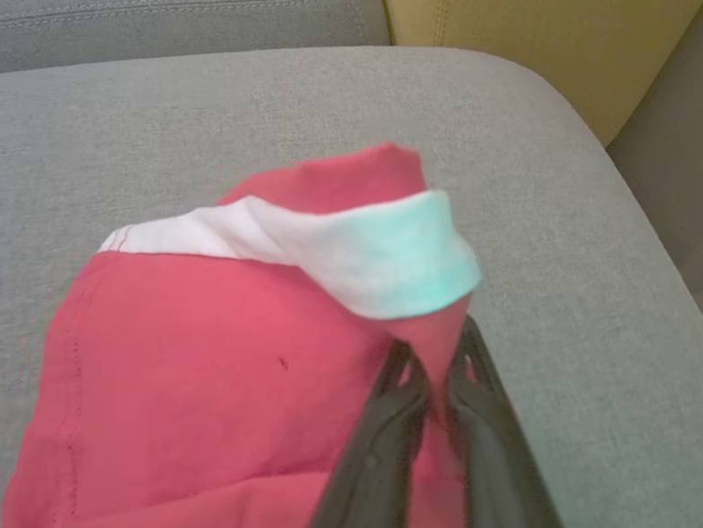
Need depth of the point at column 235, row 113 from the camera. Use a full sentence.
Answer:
The point at column 235, row 113 sits 28.6 cm from the camera.
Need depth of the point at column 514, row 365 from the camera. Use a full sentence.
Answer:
The point at column 514, row 365 sits 18.9 cm from the camera.
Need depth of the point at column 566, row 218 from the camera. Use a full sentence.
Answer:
The point at column 566, row 218 sits 24.3 cm from the camera.
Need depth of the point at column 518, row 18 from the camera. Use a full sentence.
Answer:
The point at column 518, row 18 sits 37.8 cm from the camera.
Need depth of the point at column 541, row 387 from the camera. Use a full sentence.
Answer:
The point at column 541, row 387 sits 18.4 cm from the camera.
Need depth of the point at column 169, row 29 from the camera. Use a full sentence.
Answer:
The point at column 169, row 29 sits 41.4 cm from the camera.
